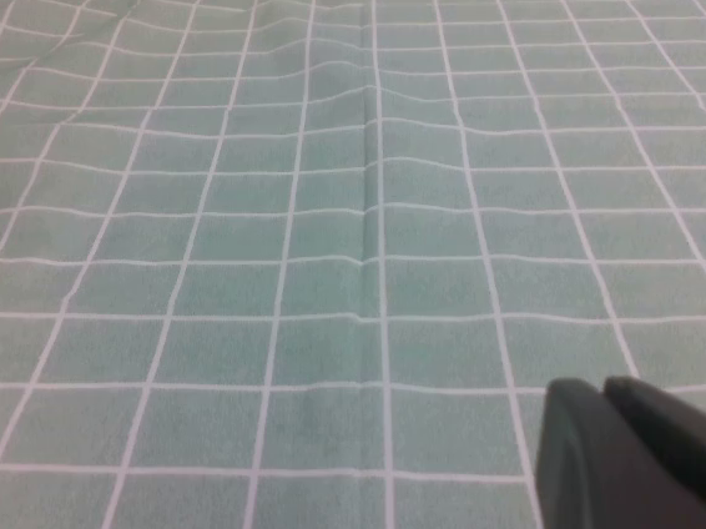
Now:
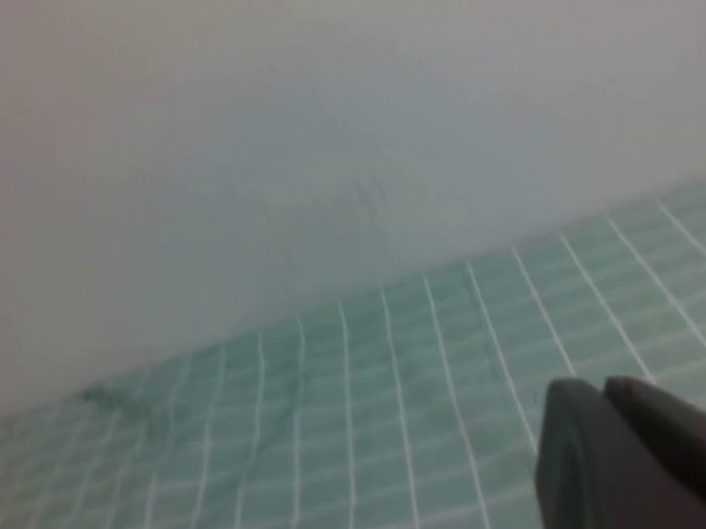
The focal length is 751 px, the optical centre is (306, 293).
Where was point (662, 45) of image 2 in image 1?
out of view
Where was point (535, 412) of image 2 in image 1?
[393, 77]
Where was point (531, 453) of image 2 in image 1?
[374, 106]
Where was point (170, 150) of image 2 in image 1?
out of view
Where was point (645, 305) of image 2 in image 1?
[544, 25]
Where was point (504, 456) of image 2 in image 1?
[343, 102]
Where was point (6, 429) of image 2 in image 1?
out of view
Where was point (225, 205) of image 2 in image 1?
out of view
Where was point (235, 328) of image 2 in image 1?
out of view
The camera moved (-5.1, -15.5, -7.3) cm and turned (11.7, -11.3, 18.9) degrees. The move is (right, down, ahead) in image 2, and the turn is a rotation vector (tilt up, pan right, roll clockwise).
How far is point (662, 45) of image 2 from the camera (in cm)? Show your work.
Same point in image 1: out of view, so can't triangulate
Estimated depth ≈ 65.0 cm
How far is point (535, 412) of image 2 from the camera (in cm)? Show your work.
Same point in image 1: (393, 77)
Lens distortion: small
With the camera's turn undone = (393, 77) rotated by (-11.7, 11.3, -18.9) degrees = (489, 189)
Parallax in y = 189 - 412 = -223 px
Pixels from centre = 189 - 293 = -104 px
Depth = (focal length · move down - pixels from centre · move ahead) / parallax = (751 · (-15.5) - (-104) · (-7.3)) / (-223) = (-11640.5 - 759.2) / (-223) = -12399.7 / (-223) = 55.6 cm
